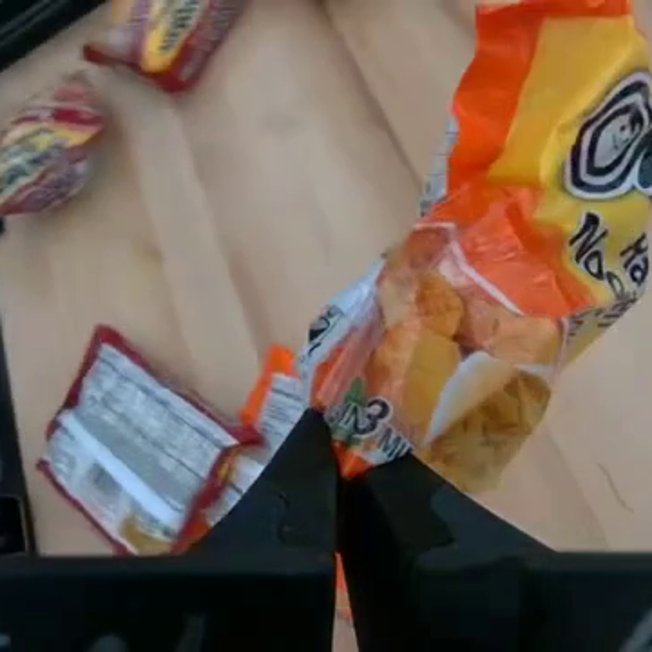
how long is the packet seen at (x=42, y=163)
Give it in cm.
11.7 cm
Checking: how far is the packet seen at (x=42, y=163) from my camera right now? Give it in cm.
44.0 cm
